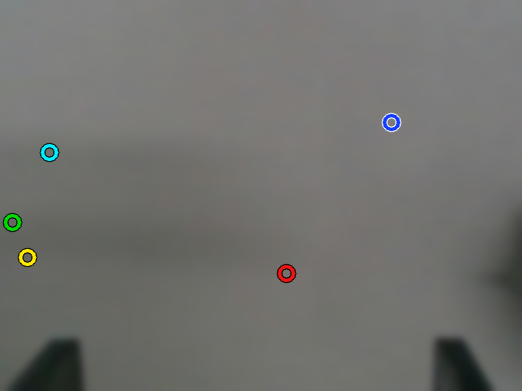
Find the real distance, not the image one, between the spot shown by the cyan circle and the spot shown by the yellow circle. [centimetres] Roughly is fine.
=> The distance separating the spot shown by the cyan circle and the spot shown by the yellow circle is roughly 11 cm.
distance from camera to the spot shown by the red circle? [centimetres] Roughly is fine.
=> The spot shown by the red circle appears at a camera distance of 59 cm.
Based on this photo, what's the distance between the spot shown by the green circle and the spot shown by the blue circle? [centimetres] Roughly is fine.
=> The estimated distance from the spot shown by the blue circle to the spot shown by the green circle is 38 cm.
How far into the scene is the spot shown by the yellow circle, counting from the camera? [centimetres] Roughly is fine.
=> Judging by eye, the spot shown by the yellow circle is 61 cm from the camera.
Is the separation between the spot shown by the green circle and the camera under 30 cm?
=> No
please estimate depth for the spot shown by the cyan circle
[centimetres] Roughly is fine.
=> The spot shown by the cyan circle appears at a camera distance of 57 cm.
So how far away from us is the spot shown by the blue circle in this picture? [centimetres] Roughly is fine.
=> Seen from the camera, the spot shown by the blue circle lies at a depth of 54 cm.
